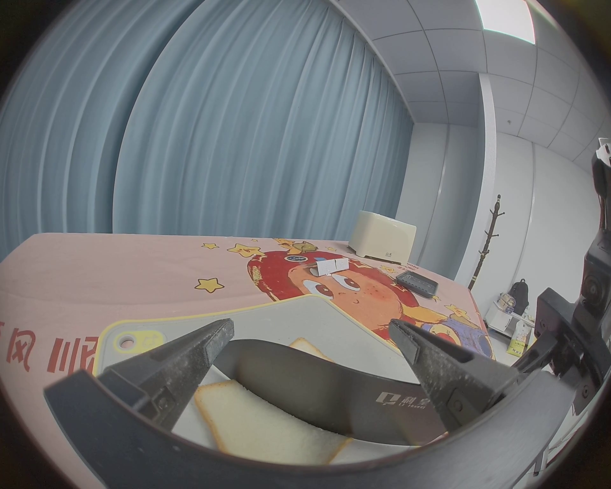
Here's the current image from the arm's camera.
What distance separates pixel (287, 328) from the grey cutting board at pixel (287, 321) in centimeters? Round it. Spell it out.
one centimetre
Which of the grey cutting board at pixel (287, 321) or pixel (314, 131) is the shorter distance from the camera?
the grey cutting board at pixel (287, 321)
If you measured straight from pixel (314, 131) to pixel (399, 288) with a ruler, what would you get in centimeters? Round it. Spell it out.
one hundred sixteen centimetres
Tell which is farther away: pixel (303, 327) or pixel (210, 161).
pixel (210, 161)
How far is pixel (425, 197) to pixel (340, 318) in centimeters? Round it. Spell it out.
two hundred eighty-four centimetres
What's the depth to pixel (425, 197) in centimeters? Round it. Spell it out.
two hundred twenty centimetres
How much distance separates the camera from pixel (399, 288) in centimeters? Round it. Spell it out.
thirty-five centimetres
